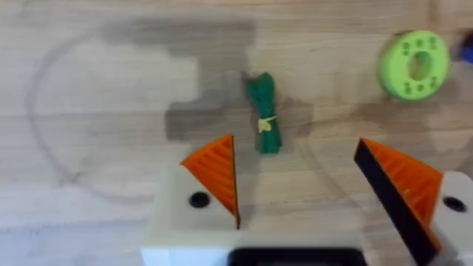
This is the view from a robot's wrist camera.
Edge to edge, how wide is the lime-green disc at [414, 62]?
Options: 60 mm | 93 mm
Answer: 93 mm
